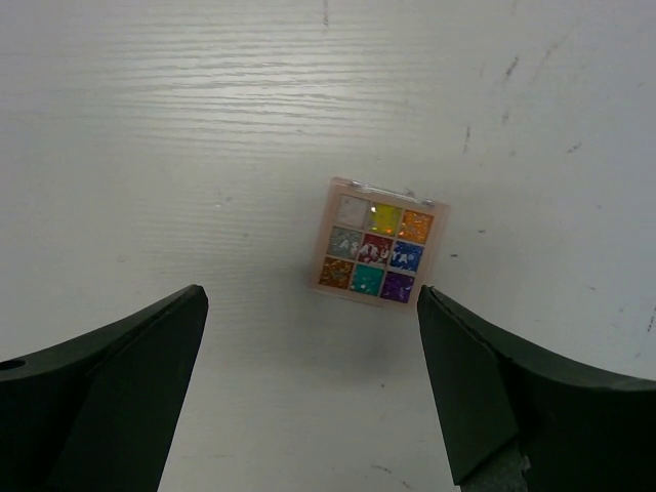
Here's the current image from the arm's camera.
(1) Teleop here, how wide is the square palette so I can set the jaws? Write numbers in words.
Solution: seven centimetres
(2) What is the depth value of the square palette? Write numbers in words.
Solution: twenty-four centimetres
